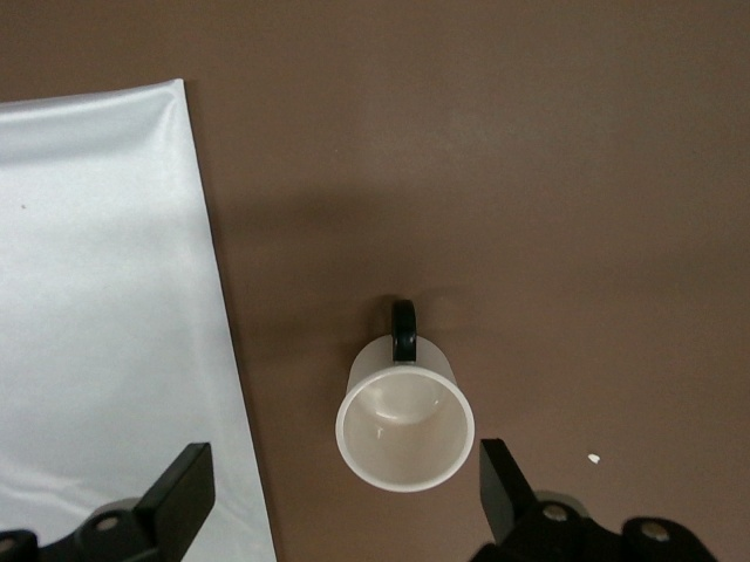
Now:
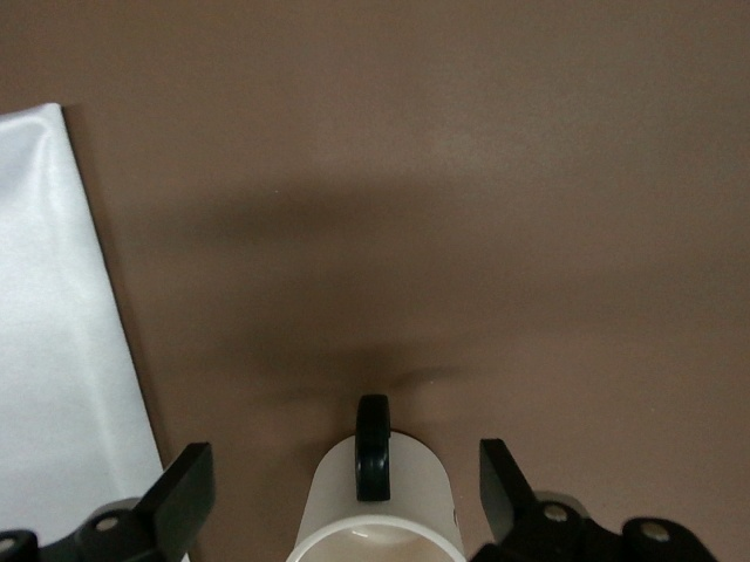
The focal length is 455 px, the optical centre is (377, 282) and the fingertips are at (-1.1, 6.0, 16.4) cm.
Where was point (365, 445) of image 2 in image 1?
[399, 327]
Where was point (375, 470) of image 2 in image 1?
[407, 343]
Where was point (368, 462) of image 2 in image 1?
[402, 338]
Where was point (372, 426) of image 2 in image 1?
[404, 315]
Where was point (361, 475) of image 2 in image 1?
[397, 345]
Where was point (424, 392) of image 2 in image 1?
[438, 306]
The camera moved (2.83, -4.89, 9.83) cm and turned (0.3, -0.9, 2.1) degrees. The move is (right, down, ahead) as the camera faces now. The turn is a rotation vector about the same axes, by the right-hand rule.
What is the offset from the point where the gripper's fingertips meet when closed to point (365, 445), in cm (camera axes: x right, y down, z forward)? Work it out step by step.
In image 1: (399, 327)
Lens distortion: small
Without the rotation = (399, 327) rotated by (-0.3, 0.9, -2.1) degrees = (408, 328)
Parallax in y = 328 - 445 = -117 px
Pixels from centre = 328 - 282 = 46 px
Depth = (focal length · move down - pixels from centre · move ahead) / parallax = (455 · (-4.89) - 46 · 9.83) / (-117) = (-2224.95 - 452.18) / (-117) = -2677.13 / (-117) = 22.9 cm
Right of the camera = (x - centre x) · depth / focal length = (365 - 377) · 22.9 / 455 = -0.6 cm
Down from the camera = (y - centre y) · depth / focal length = (445 - 282) · 22.9 / 455 = 8.2 cm
Offset = (right, down, depth) - fingertips = (-0.6, 8.2, 22.9) - (-1.1, 6.0, 16.4) = (0.5, 2.2, 6.5) cm
Would the fingertips close on that exact spot? no
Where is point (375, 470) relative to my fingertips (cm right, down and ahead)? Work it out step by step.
In image 1: (407, 343)
Lens distortion: small
Without the rotation = (407, 343) rotated by (-0.3, 0.9, -2.1) degrees = (416, 344)
Parallax in y = 344 - 470 = -126 px
Pixels from centre = 344 - 282 = 62 px
Depth = (focal length · move down - pixels from centre · move ahead) / parallax = (455 · (-4.89) - 62 · 9.83) / (-126) = (-2224.95 - 609.46) / (-126) = -2834.41 / (-126) = 22.5 cm
Right of the camera = (x - centre x) · depth / focal length = (375 - 377) · 22.5 / 455 = -0.1 cm
Down from the camera = (y - centre y) · depth / focal length = (470 - 282) · 22.5 / 455 = 9.3 cm
Offset = (right, down, depth) - fingertips = (-0.1, 9.3, 22.5) - (-1.1, 6.0, 16.4) = (1.0, 3.3, 6.1) cm
Would the fingertips close on that exact spot? no
